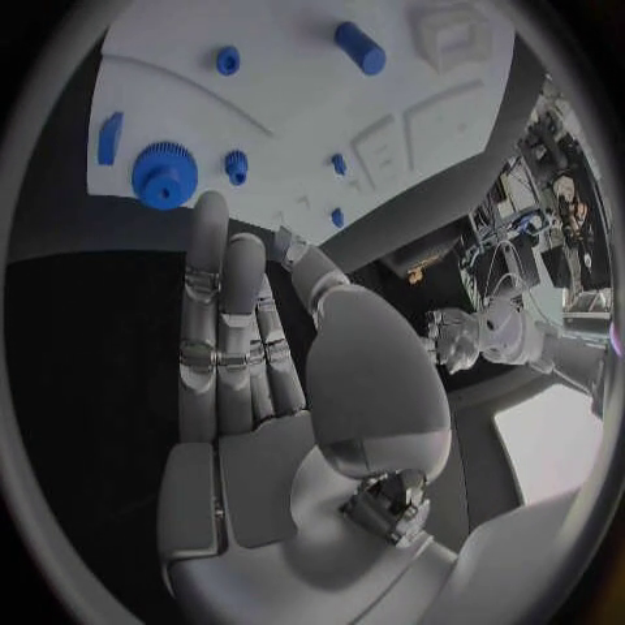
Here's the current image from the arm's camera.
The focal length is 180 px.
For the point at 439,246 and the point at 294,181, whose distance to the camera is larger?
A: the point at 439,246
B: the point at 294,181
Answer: A: the point at 439,246
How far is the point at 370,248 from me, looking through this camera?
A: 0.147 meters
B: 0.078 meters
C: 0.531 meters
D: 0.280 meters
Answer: C: 0.531 meters
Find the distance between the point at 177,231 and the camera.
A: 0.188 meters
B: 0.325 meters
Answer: A: 0.188 meters
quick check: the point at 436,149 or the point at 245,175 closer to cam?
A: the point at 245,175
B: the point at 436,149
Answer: A: the point at 245,175
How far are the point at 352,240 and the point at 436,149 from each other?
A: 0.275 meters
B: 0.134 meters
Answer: A: 0.275 meters
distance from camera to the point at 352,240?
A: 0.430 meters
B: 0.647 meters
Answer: A: 0.430 meters
